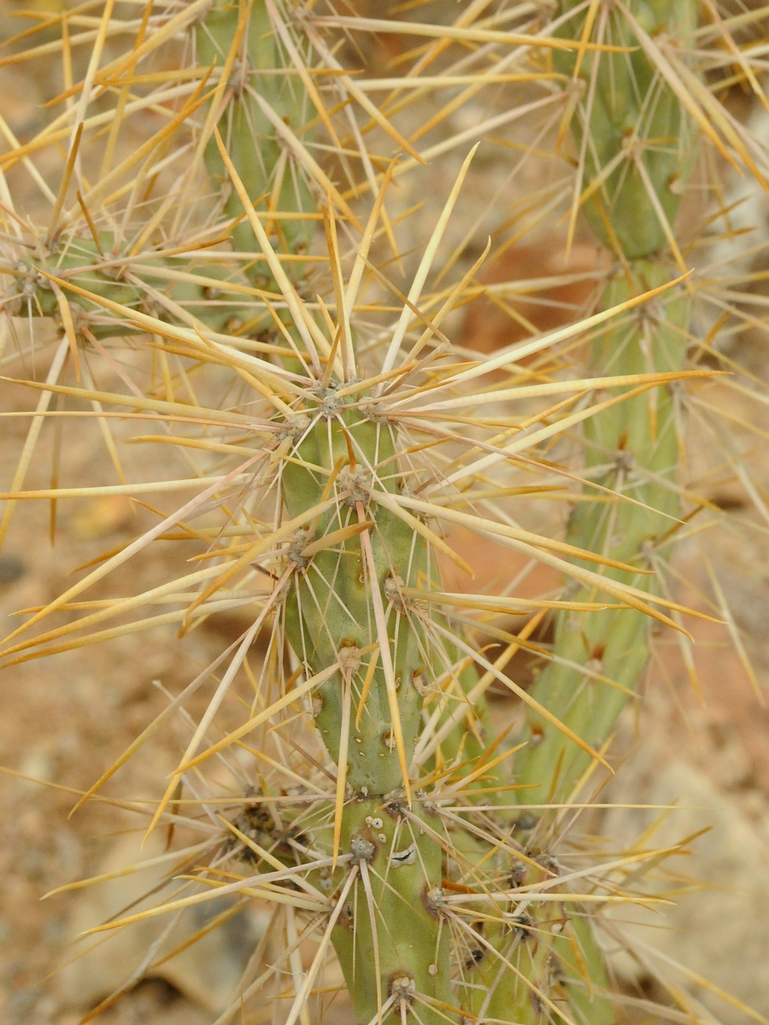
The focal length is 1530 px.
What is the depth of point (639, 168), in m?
0.310
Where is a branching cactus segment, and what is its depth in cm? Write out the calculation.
Pixel: (355, 595)
Edges: (331, 389), (380, 795)
Span in the image = √((380 − 331)² + (795 − 389)²) = 409 px
Real span ≈ 6.0 cm
Depth = focal length × real span / span in the image = 1530 × 6.0 / 409 = 22.4 cm
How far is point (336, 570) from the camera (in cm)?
22.3
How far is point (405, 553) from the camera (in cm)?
22.6
